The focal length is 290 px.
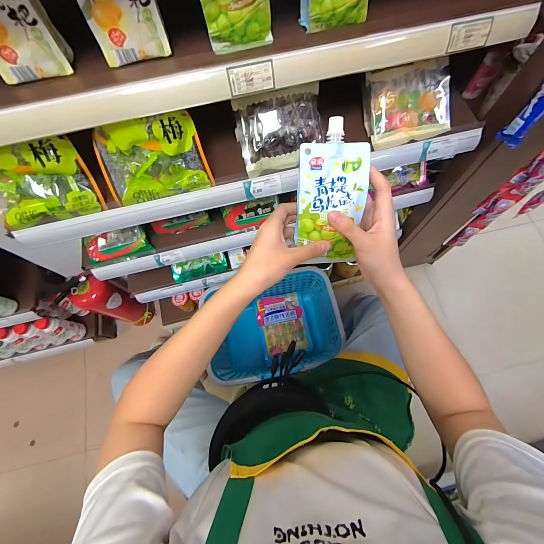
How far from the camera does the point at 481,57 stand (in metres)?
0.541

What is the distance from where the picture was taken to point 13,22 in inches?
12.84

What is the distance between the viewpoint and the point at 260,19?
373mm

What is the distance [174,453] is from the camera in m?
0.593

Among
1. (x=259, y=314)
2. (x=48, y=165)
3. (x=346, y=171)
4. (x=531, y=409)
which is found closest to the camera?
(x=346, y=171)

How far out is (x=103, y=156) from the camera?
1.501ft

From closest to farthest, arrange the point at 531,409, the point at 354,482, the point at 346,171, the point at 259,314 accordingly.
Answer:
the point at 354,482 < the point at 346,171 < the point at 259,314 < the point at 531,409

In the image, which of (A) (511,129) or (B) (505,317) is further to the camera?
(B) (505,317)

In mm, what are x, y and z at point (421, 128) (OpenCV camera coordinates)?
(277, -265, 532)

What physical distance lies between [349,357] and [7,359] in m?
1.262

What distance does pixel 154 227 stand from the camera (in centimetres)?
68.3

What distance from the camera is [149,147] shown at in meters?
0.449

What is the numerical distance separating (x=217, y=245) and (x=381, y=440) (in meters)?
0.539

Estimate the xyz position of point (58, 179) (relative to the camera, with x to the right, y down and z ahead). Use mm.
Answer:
(-353, -152, 476)

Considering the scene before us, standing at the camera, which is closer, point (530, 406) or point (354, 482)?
point (354, 482)

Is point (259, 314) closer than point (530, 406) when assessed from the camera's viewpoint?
Yes

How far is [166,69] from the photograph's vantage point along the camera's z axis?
39.2cm

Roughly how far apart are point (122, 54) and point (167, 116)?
84 mm

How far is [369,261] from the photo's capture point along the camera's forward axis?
0.353 metres

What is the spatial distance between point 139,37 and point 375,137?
40.3 centimetres

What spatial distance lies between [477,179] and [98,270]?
1140mm

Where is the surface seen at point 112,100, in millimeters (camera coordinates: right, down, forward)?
(-222, -238, 399)

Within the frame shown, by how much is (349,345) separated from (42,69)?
75.5cm
